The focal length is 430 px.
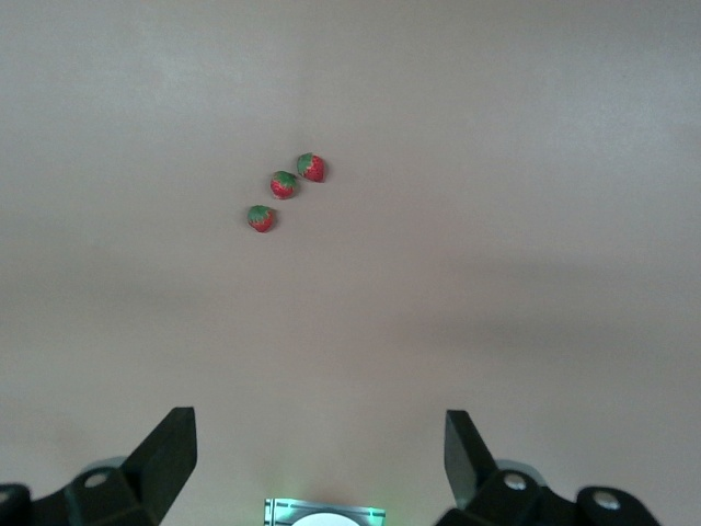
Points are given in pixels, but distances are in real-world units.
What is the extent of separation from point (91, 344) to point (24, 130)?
11.90 inches

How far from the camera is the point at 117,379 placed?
0.63 metres

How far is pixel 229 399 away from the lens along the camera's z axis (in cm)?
63.2

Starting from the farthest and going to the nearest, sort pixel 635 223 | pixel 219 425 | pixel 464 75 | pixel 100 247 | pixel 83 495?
1. pixel 219 425
2. pixel 100 247
3. pixel 635 223
4. pixel 464 75
5. pixel 83 495

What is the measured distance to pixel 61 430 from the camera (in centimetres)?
65.6

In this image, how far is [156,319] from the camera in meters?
0.60

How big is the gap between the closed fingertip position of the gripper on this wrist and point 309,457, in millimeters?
548

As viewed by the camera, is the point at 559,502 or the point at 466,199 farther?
the point at 466,199

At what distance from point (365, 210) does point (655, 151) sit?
0.37 m

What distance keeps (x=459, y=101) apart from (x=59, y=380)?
69.5cm

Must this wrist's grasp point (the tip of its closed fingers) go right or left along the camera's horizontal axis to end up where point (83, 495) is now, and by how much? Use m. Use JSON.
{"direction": "left", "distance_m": 0.053}

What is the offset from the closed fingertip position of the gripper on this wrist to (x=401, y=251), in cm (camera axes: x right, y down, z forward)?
(7.5, -7.7, 40.2)

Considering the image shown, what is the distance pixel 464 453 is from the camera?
12.2 centimetres

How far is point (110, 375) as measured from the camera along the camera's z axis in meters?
0.63

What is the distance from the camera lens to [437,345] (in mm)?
598

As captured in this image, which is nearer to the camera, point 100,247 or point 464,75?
point 464,75

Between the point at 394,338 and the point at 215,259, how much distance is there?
0.890 feet

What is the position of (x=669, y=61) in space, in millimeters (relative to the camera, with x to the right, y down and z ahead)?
(374, -239, 496)

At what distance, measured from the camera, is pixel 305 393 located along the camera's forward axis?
625mm

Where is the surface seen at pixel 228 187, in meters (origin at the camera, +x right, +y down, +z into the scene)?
(-0.163, -0.100, 0.554)

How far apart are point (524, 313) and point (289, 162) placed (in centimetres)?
37.5

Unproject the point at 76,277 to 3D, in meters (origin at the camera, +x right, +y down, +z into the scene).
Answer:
(-0.390, 0.018, 0.592)

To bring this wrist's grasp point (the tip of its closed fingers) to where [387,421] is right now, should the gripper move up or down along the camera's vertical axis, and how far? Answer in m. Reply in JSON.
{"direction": "down", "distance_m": 0.174}

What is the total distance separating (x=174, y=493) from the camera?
0.437ft

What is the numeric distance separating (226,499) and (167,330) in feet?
0.99

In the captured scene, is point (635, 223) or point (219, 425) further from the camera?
point (219, 425)

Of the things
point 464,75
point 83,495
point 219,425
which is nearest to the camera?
point 83,495
